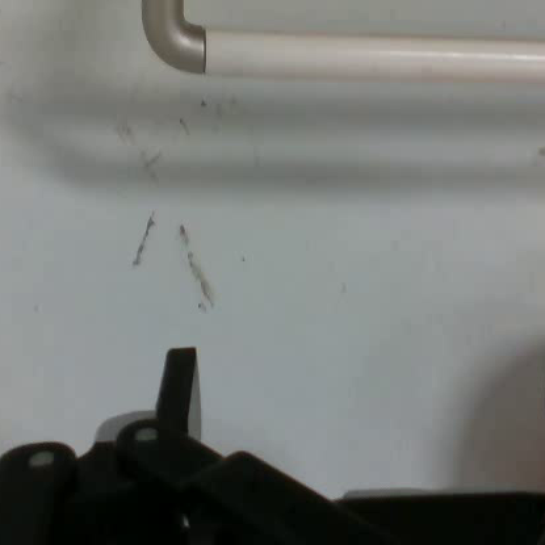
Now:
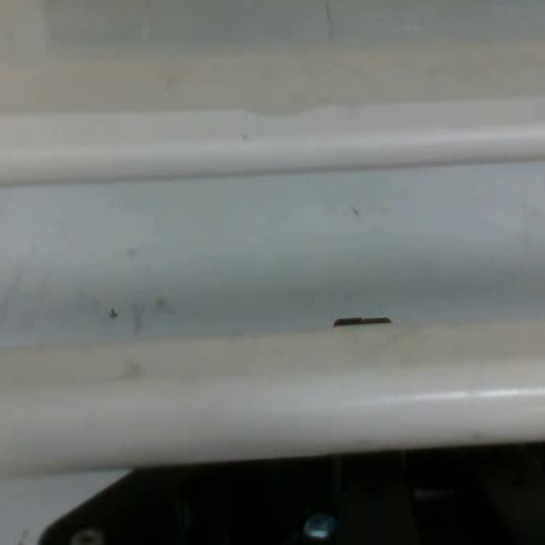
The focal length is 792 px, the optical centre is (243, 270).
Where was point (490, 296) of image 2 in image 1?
[443, 109]
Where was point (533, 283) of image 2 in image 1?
[470, 104]
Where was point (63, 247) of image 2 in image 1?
hidden
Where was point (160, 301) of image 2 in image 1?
[239, 96]
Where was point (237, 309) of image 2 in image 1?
[286, 105]
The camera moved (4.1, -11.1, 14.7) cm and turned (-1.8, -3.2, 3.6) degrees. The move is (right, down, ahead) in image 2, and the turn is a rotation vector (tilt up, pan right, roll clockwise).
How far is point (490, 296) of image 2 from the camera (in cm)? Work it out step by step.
Match in image 1: (443, 109)
Lens distortion: small
Without the rotation = (443, 109) rotated by (1.8, 3.2, -3.6) degrees = (481, 66)
Disparity in y = 66 - 296 = -230 px
Pixels from centre = 66 - 270 = -204 px
Depth = (focal length * move down - pixels from centre * move ahead) / disparity = (792 * (-11.1) - (-204) * 14.7) / (-230) = (-8791.2 - (-2998.8)) / (-230) = -5792.4 / (-230) = 25.2 cm
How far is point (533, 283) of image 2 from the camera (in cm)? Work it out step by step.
Match in image 1: (470, 104)
Lens distortion: small
Without the rotation = (470, 104) rotated by (1.8, 3.2, -3.6) degrees = (509, 59)
Disparity in y = 59 - 283 = -224 px
Pixels from centre = 59 - 270 = -211 px
Depth = (focal length * move down - pixels from centre * move ahead) / disparity = (792 * (-11.1) - (-211) * 14.7) / (-224) = (-8791.2 - (-3101.7)) / (-224) = -5689.5 / (-224) = 25.4 cm
